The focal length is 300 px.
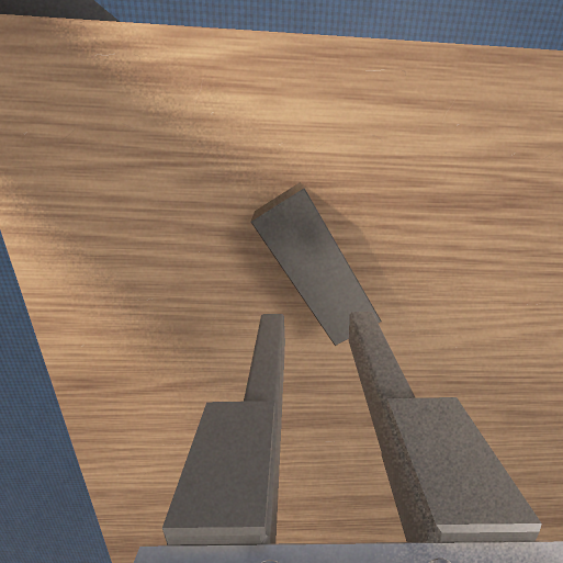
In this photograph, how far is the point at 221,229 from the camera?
269 millimetres

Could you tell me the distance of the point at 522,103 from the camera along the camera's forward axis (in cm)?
22.9

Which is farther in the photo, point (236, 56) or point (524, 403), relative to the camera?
point (524, 403)

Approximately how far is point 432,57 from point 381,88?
1.68 inches

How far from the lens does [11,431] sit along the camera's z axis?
152.9cm

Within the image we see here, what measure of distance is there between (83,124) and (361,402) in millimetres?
385

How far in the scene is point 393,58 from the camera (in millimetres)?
216

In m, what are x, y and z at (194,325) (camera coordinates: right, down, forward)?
(-0.088, 0.045, 0.309)

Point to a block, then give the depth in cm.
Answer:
(312, 260), 23.4 cm

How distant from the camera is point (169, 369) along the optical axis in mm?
331

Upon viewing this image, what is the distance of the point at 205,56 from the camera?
21.5 centimetres

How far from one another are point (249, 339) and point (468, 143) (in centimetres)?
27.1

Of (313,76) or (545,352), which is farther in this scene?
(545,352)

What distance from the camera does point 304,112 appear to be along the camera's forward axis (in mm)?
231

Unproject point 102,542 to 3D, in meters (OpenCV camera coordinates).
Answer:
(-1.094, 1.598, 1.919)

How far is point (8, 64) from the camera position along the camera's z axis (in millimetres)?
217

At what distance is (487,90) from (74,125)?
0.327m

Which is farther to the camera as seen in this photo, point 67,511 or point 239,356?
point 67,511
